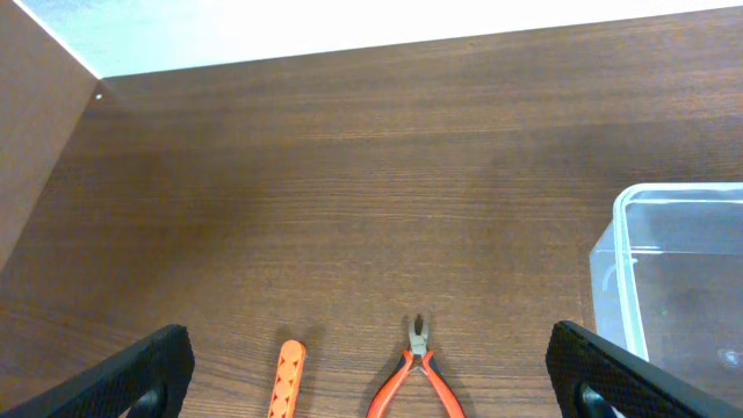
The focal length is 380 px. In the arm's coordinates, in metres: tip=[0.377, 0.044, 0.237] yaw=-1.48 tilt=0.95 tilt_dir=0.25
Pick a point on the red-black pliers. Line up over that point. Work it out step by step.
Red-black pliers: at (386, 394)
Going straight down, the gripper lands at: (433, 385)
Offset right in the picture: about -0.039 m
Offset up in the picture: about -0.007 m
Picture right, in the arm's axes = (cos(yaw), sin(yaw)) = (cos(-1.48), sin(-1.48)) = (0.091, -0.996)
Picture up, in the arm's axes = (-sin(yaw), cos(yaw)) = (0.996, 0.091)
Move = offset right * picture right + offset up * picture up = -0.039 * (0.091, -0.996) + (-0.007) * (0.996, 0.091) = (-0.011, 0.038) m
New position = tip + move = (0.377, 0.044) + (-0.011, 0.038) = (0.366, 0.082) m
Distance to move = sqrt((-0.011)^2 + 0.038^2) = 0.040 m
Lined up before moving (within 0.02 m)? 0.040 >= 0.02, so no
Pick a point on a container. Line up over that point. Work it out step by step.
Container: at (666, 254)
Going straight down, the gripper lands at: (433, 385)
Offset right in the picture: about 0.203 m
Offset up in the picture: about 0.100 m
Picture right, in the arm's axes = (cos(yaw), sin(yaw)) = (cos(-1.48), sin(-1.48)) = (0.091, -0.996)
Picture up, in the arm's axes = (-sin(yaw), cos(yaw)) = (0.996, 0.091)
Move = offset right * picture right + offset up * picture up = 0.203 * (0.091, -0.996) + 0.100 * (0.996, 0.091) = (0.118, -0.193) m
New position = tip + move = (0.377, 0.044) + (0.118, -0.193) = (0.495, -0.149) m
Distance to move = sqrt(0.118^2 + (-0.193)^2) = 0.226 m
Lined up before moving (within 0.02 m)? 0.226 >= 0.02, so no
